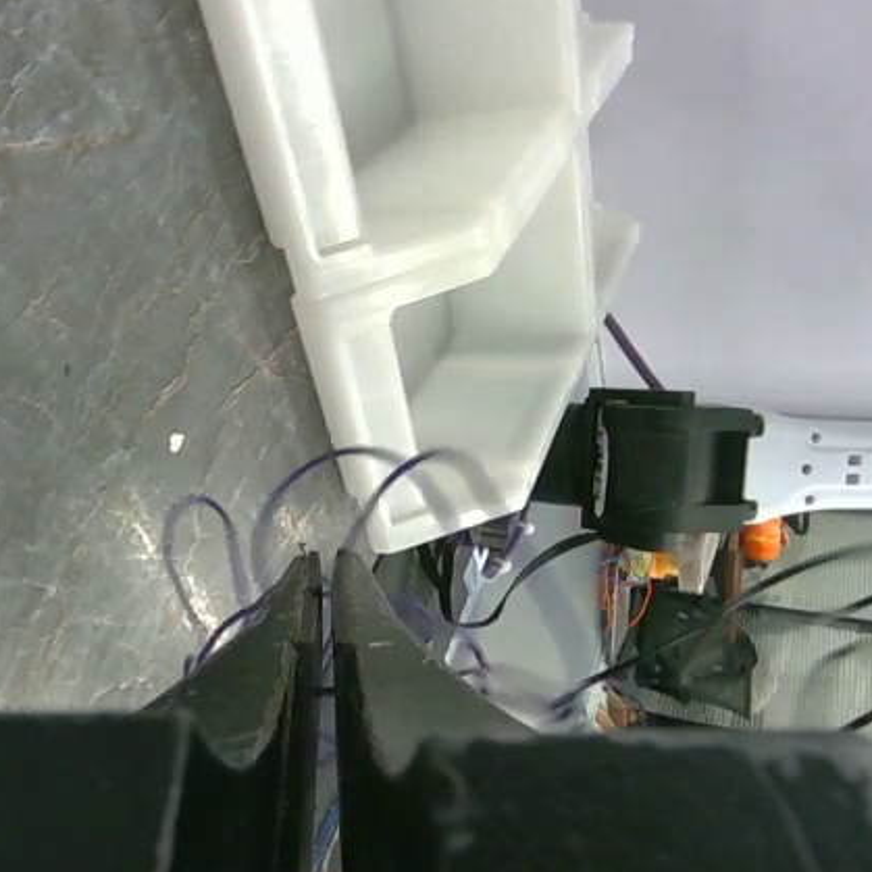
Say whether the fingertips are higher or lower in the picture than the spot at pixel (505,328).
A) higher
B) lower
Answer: B
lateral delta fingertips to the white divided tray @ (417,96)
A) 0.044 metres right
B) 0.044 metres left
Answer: A
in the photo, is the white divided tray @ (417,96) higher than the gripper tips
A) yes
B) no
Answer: A
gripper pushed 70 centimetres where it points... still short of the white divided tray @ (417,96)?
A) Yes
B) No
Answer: B
